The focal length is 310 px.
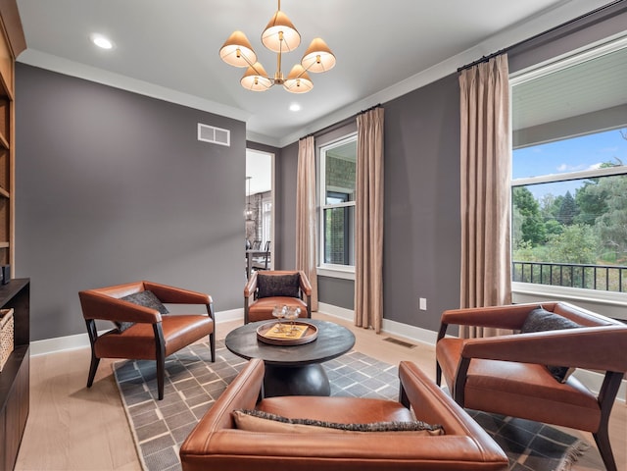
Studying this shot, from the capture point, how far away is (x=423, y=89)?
3.36 metres

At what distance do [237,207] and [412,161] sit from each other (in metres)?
2.40

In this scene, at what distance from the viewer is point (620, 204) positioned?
225 cm

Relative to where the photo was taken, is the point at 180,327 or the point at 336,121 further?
the point at 336,121

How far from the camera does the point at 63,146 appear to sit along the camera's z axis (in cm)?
313

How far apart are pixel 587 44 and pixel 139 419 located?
4.07 m

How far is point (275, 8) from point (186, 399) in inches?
118

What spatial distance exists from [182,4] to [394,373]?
337 centimetres

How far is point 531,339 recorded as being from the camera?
4.86 ft

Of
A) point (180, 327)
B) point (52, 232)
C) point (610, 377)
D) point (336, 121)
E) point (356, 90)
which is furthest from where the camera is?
point (336, 121)

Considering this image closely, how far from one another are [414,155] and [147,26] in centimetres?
282

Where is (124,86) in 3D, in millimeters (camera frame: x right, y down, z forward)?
(-2128, -1675, 3461)

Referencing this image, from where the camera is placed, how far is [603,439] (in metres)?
1.44

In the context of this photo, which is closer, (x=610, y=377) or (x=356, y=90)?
(x=610, y=377)

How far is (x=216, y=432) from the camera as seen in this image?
2.43 feet

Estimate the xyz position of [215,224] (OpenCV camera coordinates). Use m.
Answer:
(-1.33, -0.15, 4.14)

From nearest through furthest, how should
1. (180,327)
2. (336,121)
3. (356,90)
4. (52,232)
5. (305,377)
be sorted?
(305,377) < (180,327) < (52,232) < (356,90) < (336,121)

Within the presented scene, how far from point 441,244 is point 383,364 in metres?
1.35

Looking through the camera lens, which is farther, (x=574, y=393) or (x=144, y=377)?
(x=144, y=377)

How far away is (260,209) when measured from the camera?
10852 mm

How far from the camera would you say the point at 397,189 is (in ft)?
11.9

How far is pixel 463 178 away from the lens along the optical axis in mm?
2887

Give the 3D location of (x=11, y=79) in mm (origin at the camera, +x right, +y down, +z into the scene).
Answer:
(-2737, -1406, 2777)
